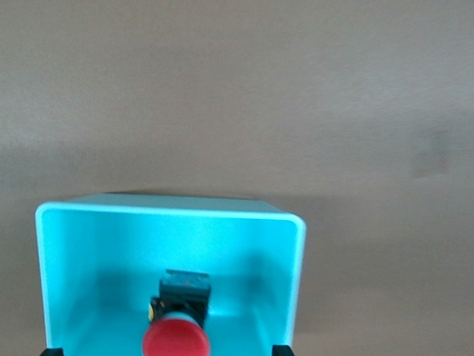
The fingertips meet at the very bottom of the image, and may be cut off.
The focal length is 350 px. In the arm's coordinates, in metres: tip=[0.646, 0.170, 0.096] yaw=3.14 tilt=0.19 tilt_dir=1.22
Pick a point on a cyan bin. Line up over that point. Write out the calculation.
Cyan bin: pixel (171, 211)
Spot straight below the gripper: (177, 317)
Offset right in the picture: about -0.003 m
Offset up in the picture: about 0.058 m
Picture right, in the arm's axes = (cos(yaw), sin(yaw)) = (cos(3.14), sin(3.14)) = (-1.000, 0.002)
Picture up, in the arm's axes = (-sin(yaw), cos(yaw)) = (-0.002, -1.000)
Move = offset right * picture right + offset up * picture up = -0.003 * (-1.000, 0.002) + 0.058 * (-0.002, -1.000) = (0.003, -0.058) m
New position = tip + move = (0.646, 0.170) + (0.003, -0.058) = (0.649, 0.112) m
Length of the move = sqrt(0.003^2 + (-0.058)^2) = 0.058 m
Lined up before the move (within 0.02 m)? 0.058 >= 0.02, so no
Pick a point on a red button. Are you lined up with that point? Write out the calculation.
Red button: pixel (176, 346)
Spot straight below the gripper: (177, 317)
Offset right in the picture: about -0.001 m
Offset up in the picture: about -0.016 m
Picture right, in the arm's axes = (cos(yaw), sin(yaw)) = (cos(3.14), sin(3.14)) = (-1.000, 0.002)
Picture up, in the arm's axes = (-sin(yaw), cos(yaw)) = (-0.002, -1.000)
Move = offset right * picture right + offset up * picture up = -0.001 * (-1.000, 0.002) + (-0.016) * (-0.002, -1.000) = (0.001, 0.016) m
New position = tip + move = (0.646, 0.170) + (0.001, 0.016) = (0.647, 0.186) m
Length of the move = sqrt(0.001^2 + 0.016^2) = 0.016 m
Lined up (within 0.02 m)? 0.016 < 0.02, so yes
